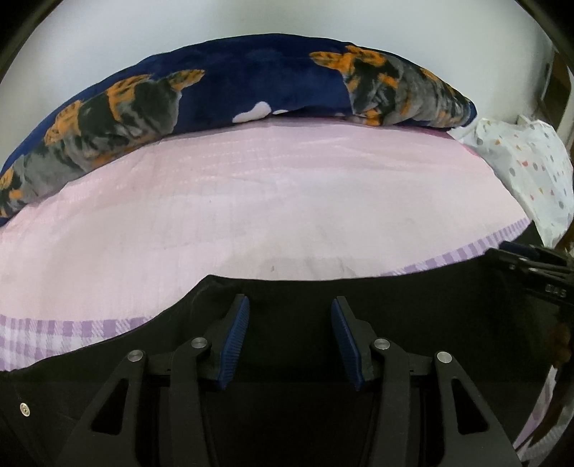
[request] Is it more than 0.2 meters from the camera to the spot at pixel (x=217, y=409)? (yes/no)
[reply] no
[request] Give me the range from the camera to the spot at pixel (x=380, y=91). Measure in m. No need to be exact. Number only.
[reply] 0.25
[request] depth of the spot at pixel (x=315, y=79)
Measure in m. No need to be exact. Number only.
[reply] 0.22
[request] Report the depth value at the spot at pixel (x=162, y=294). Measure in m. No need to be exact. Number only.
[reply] 0.13
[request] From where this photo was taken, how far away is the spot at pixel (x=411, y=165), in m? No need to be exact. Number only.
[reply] 0.25
